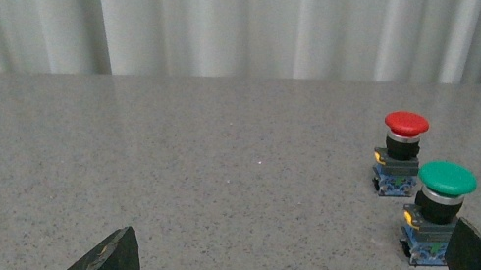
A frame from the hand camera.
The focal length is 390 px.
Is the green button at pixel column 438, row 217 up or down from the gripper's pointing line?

down

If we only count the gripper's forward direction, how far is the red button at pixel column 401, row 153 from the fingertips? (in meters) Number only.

0.232

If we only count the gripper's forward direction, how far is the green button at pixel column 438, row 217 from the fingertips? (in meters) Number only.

0.139

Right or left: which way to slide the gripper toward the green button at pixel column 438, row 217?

right

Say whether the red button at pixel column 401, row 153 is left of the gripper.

No

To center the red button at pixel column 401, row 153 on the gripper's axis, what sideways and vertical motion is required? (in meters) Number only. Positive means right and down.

(0.129, 0.112)

